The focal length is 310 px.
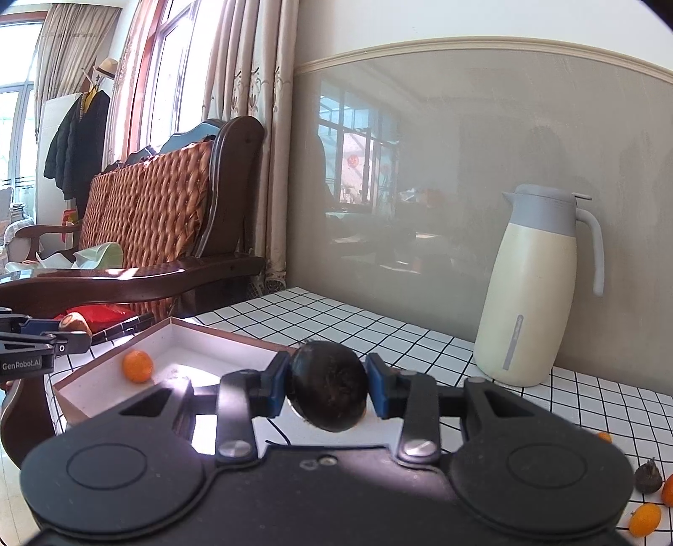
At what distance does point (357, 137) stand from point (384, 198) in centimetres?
14.7

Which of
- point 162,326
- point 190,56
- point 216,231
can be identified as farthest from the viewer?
point 190,56

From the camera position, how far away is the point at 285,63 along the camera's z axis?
620mm

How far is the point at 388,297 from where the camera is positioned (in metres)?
0.638

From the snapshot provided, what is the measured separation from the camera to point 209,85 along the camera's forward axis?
0.750 m

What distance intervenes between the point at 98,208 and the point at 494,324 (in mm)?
1781

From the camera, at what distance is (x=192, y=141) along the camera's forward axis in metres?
0.771

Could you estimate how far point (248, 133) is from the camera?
0.658 meters

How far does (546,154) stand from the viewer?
39.7cm

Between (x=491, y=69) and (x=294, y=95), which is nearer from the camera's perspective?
(x=491, y=69)

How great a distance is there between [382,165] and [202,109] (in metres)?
0.603

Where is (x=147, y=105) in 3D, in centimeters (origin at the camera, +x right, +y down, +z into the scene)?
(-120.1, -119.1, 154.3)

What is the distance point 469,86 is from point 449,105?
56 mm

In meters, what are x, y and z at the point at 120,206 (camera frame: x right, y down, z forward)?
(-0.847, -0.324, 1.030)

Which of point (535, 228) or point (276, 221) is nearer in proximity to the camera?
point (535, 228)

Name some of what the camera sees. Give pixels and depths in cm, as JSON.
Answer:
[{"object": "black-gridded white tablecloth", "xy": [379, 328], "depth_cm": 55.2}, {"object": "dark round fruit", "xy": [327, 389], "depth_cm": 11.5}, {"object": "cream thermos jug", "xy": [534, 294], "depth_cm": 34.0}, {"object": "small orange fruit", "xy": [138, 366], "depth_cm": 31.2}]

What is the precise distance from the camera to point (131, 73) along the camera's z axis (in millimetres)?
1356

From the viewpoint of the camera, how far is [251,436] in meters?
0.062
